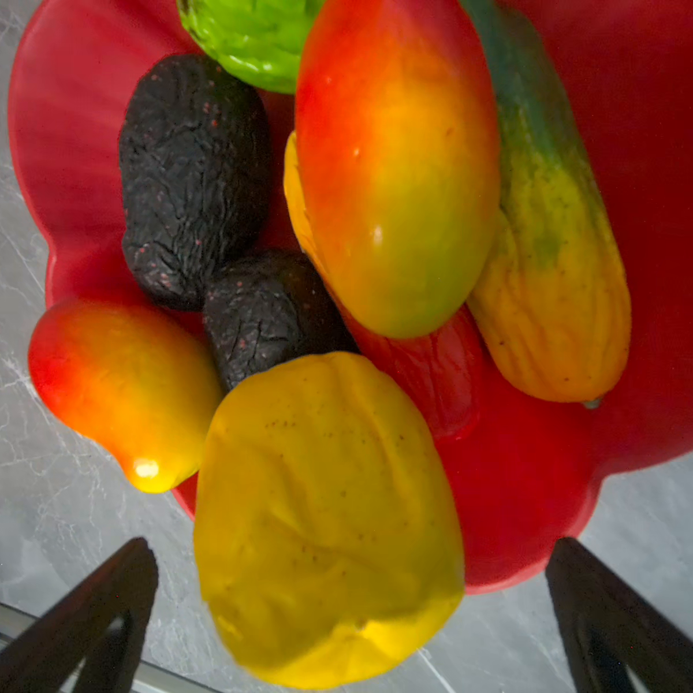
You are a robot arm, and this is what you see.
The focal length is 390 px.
1. Going by the picture, should the red flower-shaped dish at (683,75) be shifted right or left to make it more off-centre?
Right
2. A scan reads the image's pixels row by row starting from the bottom. Which does it reach first, the yellow fruit at (329,535) or the round bumpy green fruit at (252,34)?
The yellow fruit
3. If the items were numbered upward starting from the bottom of the picture, which of the round bumpy green fruit at (252,34) or the yellow fruit at (329,535) gets the larger number?
The round bumpy green fruit
